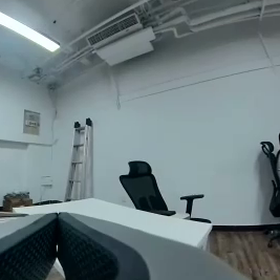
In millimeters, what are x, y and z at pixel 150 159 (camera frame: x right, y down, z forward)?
(166, 304, 2609)

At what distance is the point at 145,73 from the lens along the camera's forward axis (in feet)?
9.118

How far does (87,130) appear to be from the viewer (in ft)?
9.413

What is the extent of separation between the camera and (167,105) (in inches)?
103.00

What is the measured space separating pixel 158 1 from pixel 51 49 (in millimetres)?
1796

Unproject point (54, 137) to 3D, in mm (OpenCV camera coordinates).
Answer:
(-1943, -45, 3307)

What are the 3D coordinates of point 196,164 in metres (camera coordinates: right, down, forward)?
(0.794, 0.325, 2.392)

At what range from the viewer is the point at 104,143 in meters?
2.885

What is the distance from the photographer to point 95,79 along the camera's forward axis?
310.1cm

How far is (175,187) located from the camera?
2.447 m

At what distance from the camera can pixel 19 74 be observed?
2.547 m

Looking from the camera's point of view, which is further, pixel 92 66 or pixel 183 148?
pixel 92 66

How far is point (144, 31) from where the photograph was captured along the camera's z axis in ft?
6.983

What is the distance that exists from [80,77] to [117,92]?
1.058 m

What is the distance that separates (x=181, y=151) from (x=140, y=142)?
63.7 cm

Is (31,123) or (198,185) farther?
(31,123)

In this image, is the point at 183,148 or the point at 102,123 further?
the point at 102,123

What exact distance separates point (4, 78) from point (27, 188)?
7.881 feet

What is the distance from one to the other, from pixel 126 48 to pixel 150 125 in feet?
4.159

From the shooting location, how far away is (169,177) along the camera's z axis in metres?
2.492

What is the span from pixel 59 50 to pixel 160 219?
2745 millimetres
